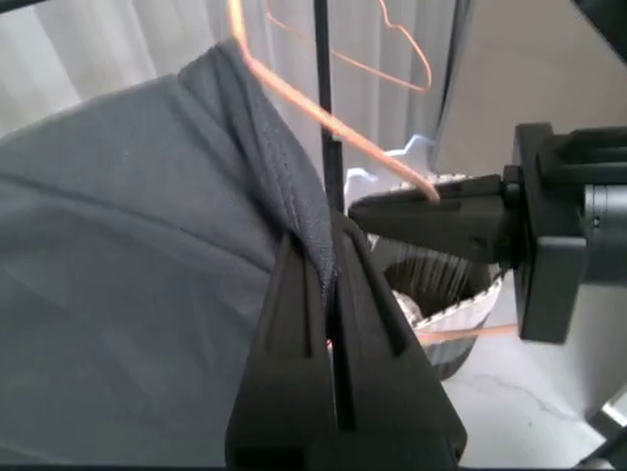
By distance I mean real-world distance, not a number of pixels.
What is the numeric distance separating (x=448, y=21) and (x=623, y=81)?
68.7 cm

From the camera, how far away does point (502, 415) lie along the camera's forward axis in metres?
1.167

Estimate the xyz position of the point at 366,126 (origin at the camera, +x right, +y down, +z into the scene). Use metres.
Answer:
(0.218, -0.451, 1.781)

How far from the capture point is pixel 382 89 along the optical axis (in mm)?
1713

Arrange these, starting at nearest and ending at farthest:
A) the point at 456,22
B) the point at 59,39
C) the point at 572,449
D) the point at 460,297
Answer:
the point at 59,39
the point at 572,449
the point at 460,297
the point at 456,22

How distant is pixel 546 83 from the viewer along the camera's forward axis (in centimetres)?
140.8

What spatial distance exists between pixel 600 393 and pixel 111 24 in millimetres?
1592

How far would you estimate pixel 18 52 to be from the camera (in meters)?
0.912

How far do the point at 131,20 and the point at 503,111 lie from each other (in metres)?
1.265

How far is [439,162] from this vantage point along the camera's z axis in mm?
1911

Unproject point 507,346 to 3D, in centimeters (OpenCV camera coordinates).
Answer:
(57.9, 33.2, 130.5)

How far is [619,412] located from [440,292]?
532mm

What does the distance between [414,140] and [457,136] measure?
0.328 meters

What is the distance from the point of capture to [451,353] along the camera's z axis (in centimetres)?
106.8

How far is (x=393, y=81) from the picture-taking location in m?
1.721

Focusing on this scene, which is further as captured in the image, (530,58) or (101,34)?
(530,58)

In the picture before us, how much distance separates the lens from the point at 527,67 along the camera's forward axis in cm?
143.9

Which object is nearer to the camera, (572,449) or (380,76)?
(572,449)

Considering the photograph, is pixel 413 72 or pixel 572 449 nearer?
pixel 572 449

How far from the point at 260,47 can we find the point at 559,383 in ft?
4.248

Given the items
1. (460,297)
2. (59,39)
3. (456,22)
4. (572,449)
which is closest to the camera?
(59,39)

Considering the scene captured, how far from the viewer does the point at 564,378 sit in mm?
1228

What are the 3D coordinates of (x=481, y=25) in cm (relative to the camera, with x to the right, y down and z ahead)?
(57.5, -72.1, 149.6)
